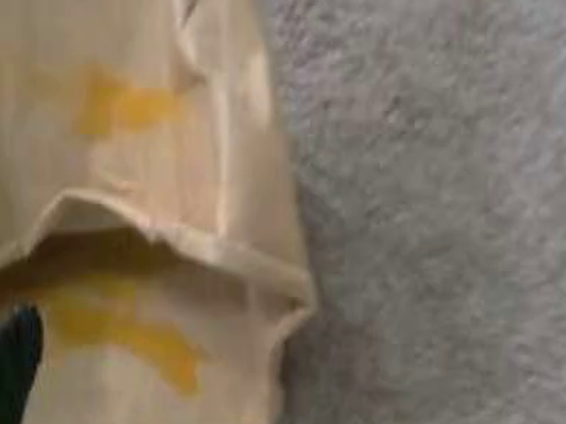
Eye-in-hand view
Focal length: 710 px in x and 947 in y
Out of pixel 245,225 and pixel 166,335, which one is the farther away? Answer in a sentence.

Pixel 166,335 lies farther out.

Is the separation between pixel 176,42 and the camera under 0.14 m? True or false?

false

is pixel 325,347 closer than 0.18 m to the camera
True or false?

false

